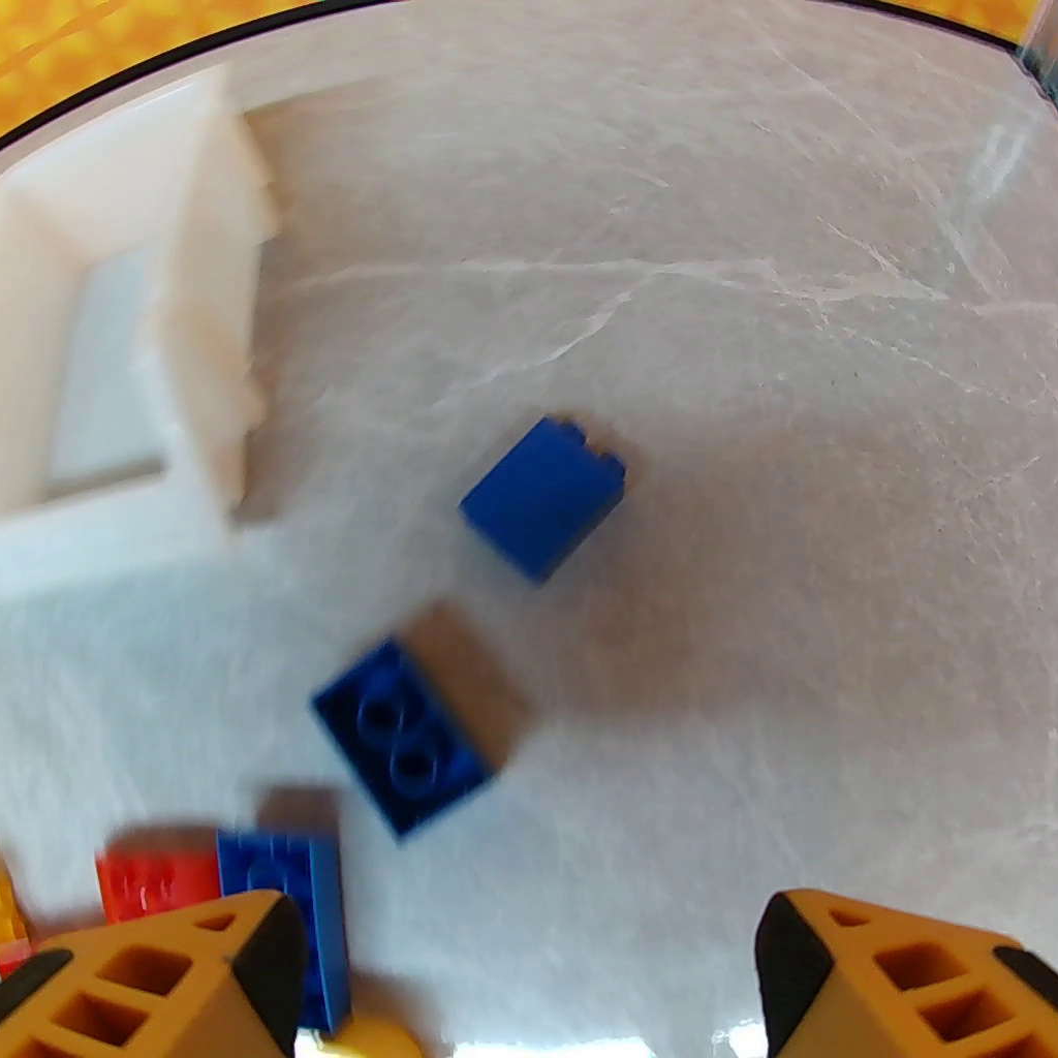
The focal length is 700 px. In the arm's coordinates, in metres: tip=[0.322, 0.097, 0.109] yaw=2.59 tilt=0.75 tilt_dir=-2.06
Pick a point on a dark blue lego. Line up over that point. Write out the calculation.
Dark blue lego: at (298, 865)
Where the gripper would land: (547, 835)
Error right in the image ≈ -0.070 m
Error up in the image ≈ -0.010 m
Image right, in the arm's axes = (cos(yaw), sin(yaw)) = (cos(2.59), sin(2.59)) = (-0.852, 0.524)
Image up, in the arm's axes = (-sin(yaw), cos(yaw)) = (-0.524, -0.852)
Move = error right * image right + error up * image up = -0.070 * (-0.852, 0.524) + (-0.010) * (-0.524, -0.852) = (0.065, -0.028) m
Goal = tip + move = (0.322, 0.097) + (0.065, -0.028) = (0.387, 0.069) m
Distance to move = sqrt(0.065^2 + (-0.028)^2) = 0.071 m
Lined up to begin with (within 0.02 m)? 0.071 >= 0.02, so no
